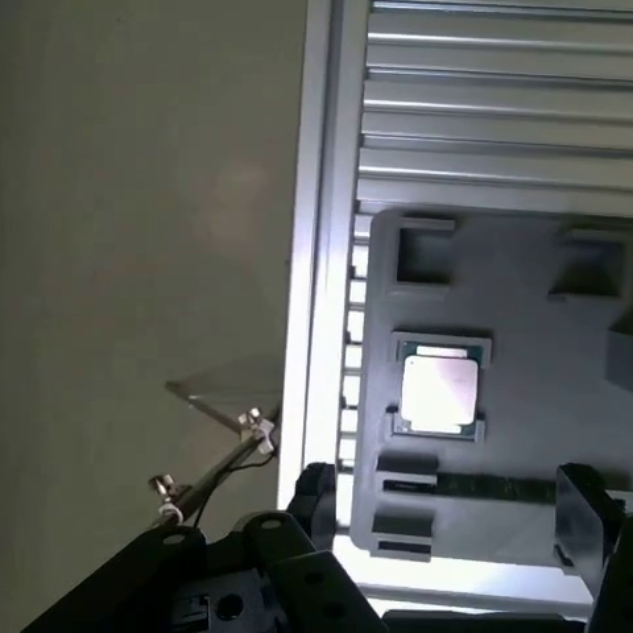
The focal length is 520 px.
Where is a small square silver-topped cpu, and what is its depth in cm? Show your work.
Location: (439, 385)
Endpoints: (437, 431), (441, 356)
Span in pixels = √((441 - 437)² + (431 - 356)²) = 75 px
True span ≈ 4.3 cm
Depth = focal length · true span / span in pixels = 520 · 4.3 / 75 = 29.8 cm
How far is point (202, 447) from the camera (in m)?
1.201
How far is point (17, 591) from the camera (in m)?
1.259
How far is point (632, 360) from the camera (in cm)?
25.9
